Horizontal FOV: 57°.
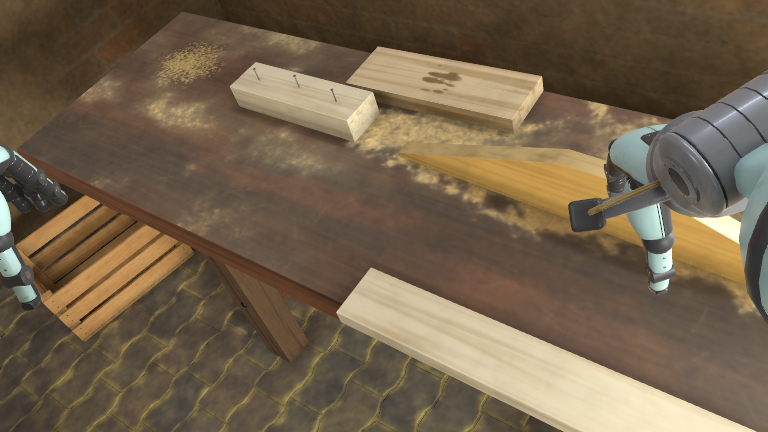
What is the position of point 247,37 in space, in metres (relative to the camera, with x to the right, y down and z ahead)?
(-0.266, -0.348, 1.365)

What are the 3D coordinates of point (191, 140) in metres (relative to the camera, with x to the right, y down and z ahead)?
(-0.326, -0.128, 1.187)

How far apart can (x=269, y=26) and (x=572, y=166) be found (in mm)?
1963

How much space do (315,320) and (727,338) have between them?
50.44 inches

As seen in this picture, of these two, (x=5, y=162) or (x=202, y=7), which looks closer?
(x=5, y=162)

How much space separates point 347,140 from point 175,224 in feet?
0.953

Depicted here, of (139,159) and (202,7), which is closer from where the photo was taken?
(139,159)

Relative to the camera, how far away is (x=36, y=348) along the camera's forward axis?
6.757ft

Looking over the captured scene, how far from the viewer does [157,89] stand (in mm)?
1319

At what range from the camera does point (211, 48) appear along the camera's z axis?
1.371 metres

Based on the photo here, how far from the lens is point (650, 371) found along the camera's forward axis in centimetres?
72.7

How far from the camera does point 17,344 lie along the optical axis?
6.851 ft

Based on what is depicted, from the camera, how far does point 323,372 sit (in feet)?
5.800

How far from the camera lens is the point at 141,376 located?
190.1 cm

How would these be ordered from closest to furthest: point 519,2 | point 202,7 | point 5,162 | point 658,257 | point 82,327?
point 658,257 → point 5,162 → point 519,2 → point 82,327 → point 202,7

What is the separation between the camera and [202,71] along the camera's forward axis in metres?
1.323

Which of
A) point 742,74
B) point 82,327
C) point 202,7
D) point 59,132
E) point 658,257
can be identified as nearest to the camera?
point 658,257

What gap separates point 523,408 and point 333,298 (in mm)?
283

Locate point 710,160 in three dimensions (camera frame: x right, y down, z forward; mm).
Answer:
(160, -27, 344)

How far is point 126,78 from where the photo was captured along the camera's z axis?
137.3 cm

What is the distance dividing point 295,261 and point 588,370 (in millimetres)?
412

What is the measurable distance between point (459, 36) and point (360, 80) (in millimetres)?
976

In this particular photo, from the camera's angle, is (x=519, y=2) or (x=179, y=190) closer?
(x=179, y=190)
